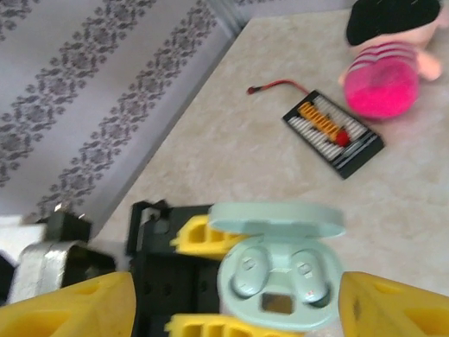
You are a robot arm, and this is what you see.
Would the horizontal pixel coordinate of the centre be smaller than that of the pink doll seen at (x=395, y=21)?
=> yes
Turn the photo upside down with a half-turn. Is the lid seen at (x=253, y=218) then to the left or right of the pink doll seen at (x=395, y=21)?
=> right
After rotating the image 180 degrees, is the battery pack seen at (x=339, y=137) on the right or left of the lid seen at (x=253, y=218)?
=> left
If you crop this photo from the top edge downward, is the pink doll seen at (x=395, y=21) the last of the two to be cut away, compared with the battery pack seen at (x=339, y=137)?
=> no
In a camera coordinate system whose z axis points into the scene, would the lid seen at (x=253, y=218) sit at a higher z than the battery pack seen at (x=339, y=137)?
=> no
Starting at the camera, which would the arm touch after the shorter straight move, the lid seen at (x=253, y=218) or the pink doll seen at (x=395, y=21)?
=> the lid
